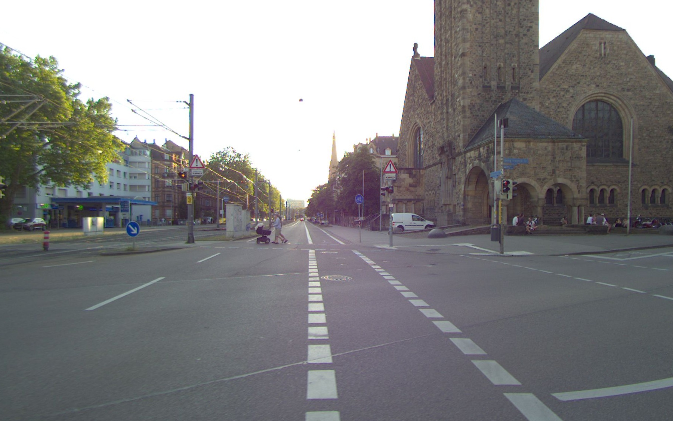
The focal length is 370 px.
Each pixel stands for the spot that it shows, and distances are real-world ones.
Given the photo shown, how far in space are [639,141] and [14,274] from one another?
152 ft

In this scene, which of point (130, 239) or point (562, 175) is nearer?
point (130, 239)

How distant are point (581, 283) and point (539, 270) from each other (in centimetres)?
200

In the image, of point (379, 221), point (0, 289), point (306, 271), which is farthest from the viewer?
point (379, 221)

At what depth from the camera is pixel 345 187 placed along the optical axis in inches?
2203

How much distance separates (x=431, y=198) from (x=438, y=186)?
4149 millimetres

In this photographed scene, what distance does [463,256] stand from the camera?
44.1 feet

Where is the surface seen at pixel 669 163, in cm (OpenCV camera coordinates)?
(3236, -440, 3588)

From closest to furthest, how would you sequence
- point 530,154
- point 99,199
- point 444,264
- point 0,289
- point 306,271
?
point 0,289 < point 306,271 < point 444,264 < point 530,154 < point 99,199

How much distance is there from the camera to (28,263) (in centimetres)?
1028

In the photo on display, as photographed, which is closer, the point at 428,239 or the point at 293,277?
the point at 293,277

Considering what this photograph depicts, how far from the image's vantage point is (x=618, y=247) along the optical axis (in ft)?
54.6

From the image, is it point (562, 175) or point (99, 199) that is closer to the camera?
point (562, 175)

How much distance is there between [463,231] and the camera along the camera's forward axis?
26299mm

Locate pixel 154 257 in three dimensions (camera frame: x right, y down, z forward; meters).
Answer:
(-5.91, 1.48, 11.96)

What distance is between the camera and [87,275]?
838 centimetres

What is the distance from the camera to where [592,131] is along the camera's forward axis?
3596 cm

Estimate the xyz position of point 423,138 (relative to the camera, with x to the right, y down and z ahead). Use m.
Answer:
(9.90, -7.87, 41.98)

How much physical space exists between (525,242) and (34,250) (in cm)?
2177

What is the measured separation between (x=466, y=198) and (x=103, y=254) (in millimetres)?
27639

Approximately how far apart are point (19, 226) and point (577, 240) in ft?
177

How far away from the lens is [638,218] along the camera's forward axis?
110ft

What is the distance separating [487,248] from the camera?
17000 millimetres
